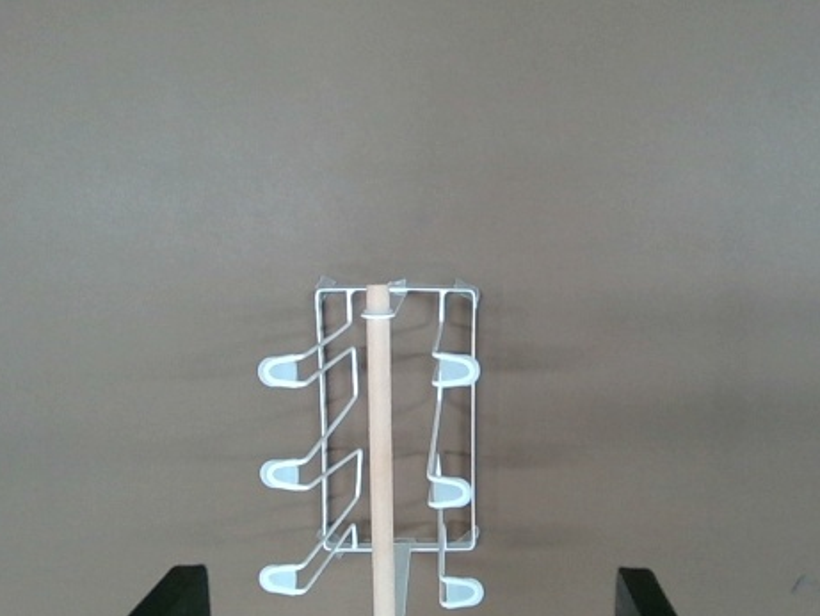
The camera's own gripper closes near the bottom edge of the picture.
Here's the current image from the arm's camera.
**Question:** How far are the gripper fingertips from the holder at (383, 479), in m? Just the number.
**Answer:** 0.262

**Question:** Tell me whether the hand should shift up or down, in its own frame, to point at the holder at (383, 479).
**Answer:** down

